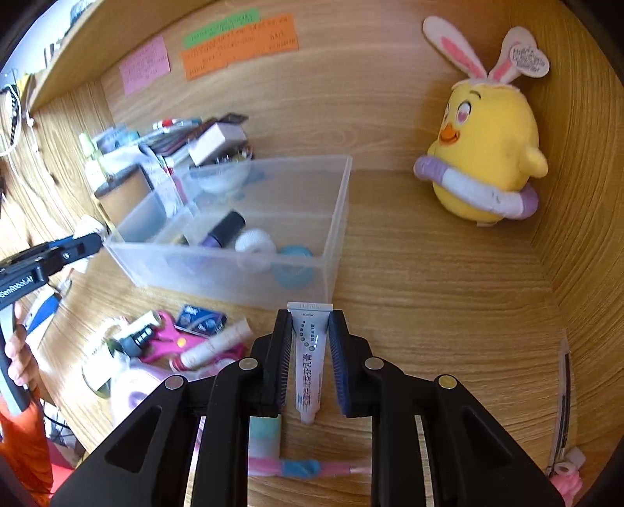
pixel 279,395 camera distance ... 6.6 centimetres
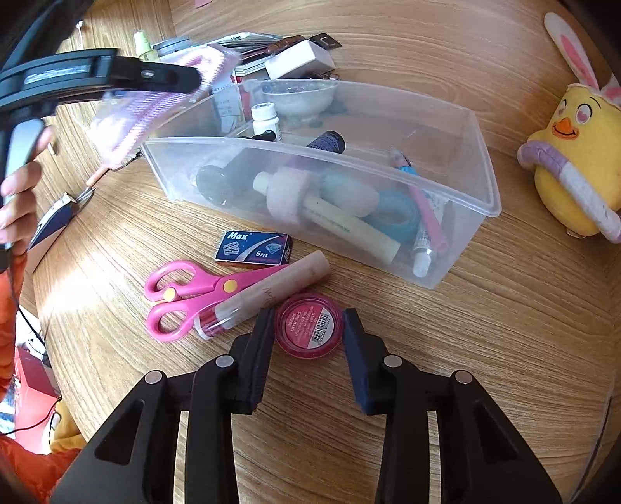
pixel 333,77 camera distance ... 24.8 centimetres
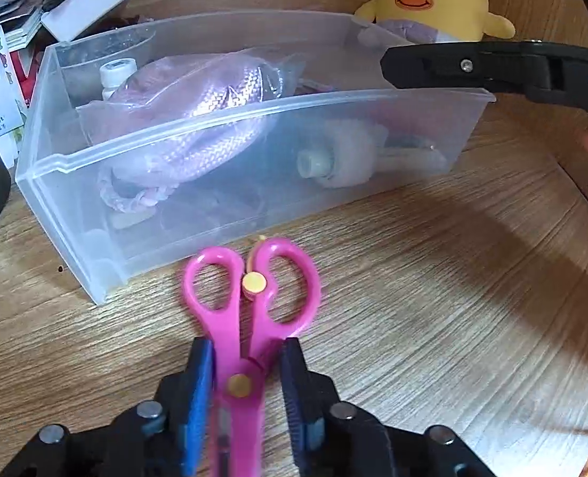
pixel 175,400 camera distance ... 7.8 centimetres
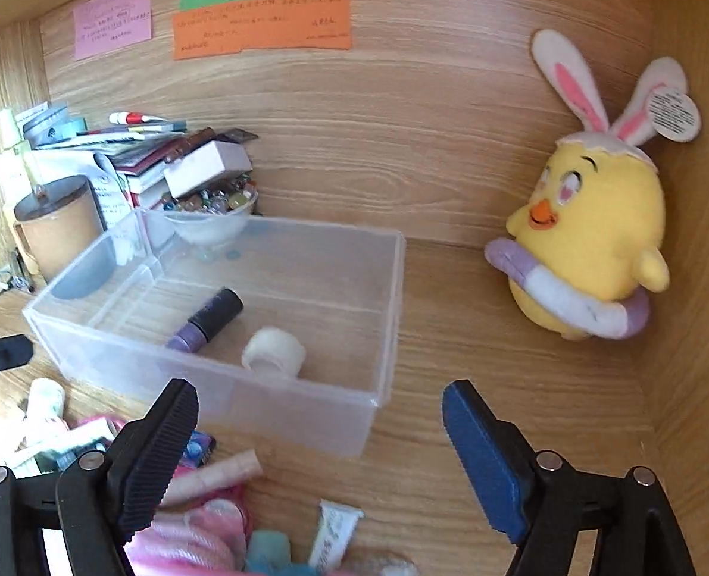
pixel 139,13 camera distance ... 29.3 centimetres
